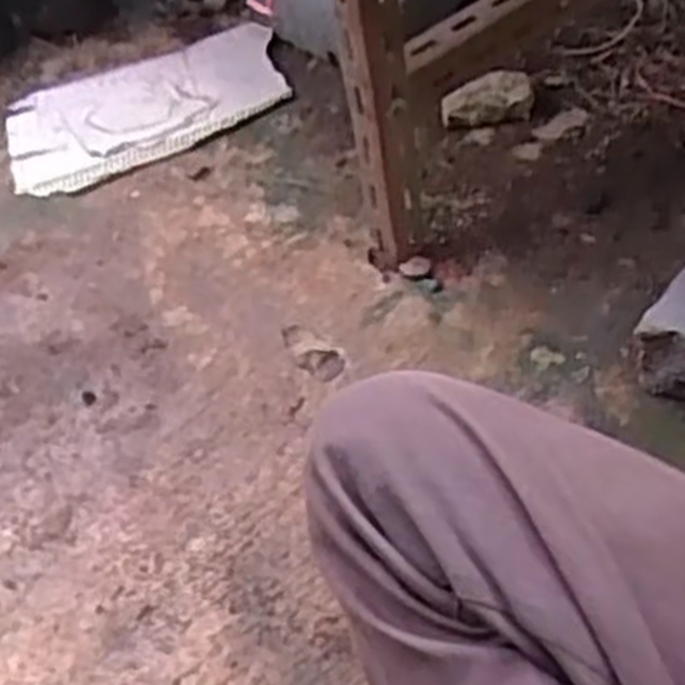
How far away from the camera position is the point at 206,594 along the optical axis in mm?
820

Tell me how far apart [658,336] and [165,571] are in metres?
0.419

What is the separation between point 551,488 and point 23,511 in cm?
53.4

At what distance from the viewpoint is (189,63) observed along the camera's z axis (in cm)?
127.9

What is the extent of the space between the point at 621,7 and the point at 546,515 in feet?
3.068

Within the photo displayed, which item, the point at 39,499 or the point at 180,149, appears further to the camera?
the point at 180,149

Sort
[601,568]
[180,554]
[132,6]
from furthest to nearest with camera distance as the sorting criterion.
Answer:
1. [132,6]
2. [180,554]
3. [601,568]

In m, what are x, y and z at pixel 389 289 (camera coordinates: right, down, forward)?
(0.045, -0.049, 1.002)

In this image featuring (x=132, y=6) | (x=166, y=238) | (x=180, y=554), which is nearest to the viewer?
(x=180, y=554)

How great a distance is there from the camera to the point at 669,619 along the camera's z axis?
0.490 m

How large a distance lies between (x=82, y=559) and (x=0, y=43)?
754 mm

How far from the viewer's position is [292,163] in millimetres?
1149

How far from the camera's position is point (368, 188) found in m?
1.004

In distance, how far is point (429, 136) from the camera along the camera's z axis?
1.138m

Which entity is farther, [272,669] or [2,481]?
[2,481]

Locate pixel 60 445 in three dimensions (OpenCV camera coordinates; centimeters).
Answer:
(-23.8, 8.9, 94.5)

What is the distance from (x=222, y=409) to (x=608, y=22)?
0.690m

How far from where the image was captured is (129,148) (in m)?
1.195

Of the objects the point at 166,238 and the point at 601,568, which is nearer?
the point at 601,568

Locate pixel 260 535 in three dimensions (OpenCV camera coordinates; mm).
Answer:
(-63, 151, 846)

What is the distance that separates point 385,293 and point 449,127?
24.5cm

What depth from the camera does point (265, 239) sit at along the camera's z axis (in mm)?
1079

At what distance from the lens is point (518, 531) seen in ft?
1.657
